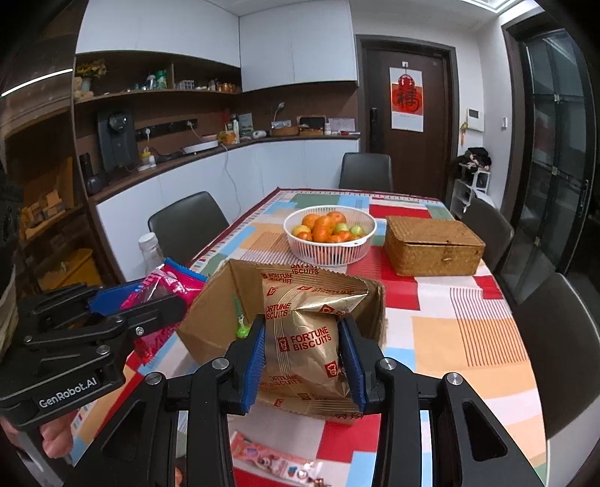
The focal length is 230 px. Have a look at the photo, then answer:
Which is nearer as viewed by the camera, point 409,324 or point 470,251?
point 409,324

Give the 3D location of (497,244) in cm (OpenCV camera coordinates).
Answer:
(61.2, -4.2, 53.9)

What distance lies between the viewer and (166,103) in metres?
1.20

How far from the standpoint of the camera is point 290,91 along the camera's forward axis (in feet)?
5.89

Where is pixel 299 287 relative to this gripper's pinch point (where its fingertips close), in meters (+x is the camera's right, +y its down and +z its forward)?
(-0.003, -0.022, -0.019)

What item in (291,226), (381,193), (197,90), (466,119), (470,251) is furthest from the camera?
(466,119)

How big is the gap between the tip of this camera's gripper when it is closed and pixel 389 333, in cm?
32.0

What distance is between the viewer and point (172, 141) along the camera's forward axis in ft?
4.58

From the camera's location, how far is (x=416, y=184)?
216.3 centimetres

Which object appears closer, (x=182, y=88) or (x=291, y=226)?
(x=291, y=226)

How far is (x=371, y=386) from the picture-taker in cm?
6.7

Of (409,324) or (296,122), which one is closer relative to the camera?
(409,324)

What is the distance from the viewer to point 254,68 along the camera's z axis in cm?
148.6

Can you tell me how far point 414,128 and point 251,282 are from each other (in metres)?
2.33

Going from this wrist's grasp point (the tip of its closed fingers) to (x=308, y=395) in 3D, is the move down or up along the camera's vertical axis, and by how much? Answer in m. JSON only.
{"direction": "down", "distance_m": 0.033}

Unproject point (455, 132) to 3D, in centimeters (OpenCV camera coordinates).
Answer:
(143.5, -118.9, 159.3)

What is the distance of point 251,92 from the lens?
175.1 centimetres

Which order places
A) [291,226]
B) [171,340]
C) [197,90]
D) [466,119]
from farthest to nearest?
1. [466,119]
2. [197,90]
3. [291,226]
4. [171,340]

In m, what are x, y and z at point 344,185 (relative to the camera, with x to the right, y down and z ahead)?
(0.295, -0.530, 1.606)

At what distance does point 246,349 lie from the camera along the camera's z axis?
8.6cm

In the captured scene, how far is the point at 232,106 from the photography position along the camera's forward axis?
197.6 centimetres

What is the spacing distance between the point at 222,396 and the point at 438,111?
259.6 centimetres

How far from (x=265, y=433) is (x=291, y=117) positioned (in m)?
2.33

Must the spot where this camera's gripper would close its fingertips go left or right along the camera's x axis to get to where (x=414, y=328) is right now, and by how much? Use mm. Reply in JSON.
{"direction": "right", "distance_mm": 210}

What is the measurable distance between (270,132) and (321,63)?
0.85 m

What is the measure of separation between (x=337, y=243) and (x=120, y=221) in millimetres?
932

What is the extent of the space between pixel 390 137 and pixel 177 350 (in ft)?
7.88
